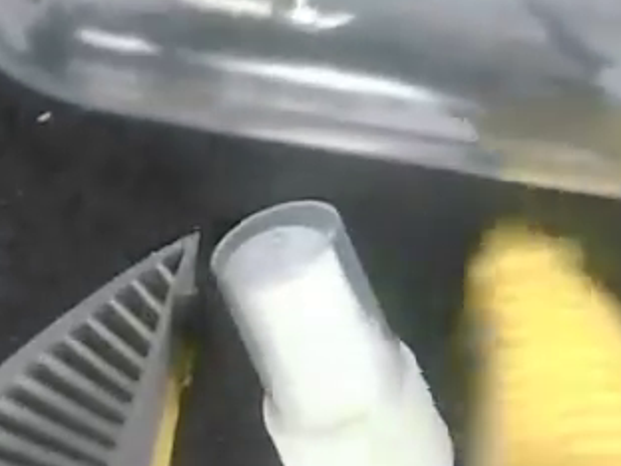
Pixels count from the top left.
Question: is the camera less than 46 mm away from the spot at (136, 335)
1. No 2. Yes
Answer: 1

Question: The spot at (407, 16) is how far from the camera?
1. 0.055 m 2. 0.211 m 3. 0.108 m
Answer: 3

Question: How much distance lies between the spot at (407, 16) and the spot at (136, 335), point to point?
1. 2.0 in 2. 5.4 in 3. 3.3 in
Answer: 1

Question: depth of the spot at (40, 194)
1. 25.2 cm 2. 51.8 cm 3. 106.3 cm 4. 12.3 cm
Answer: 4

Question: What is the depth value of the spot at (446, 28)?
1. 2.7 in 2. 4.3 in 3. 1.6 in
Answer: 2

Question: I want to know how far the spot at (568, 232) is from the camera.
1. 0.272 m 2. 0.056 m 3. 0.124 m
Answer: 3

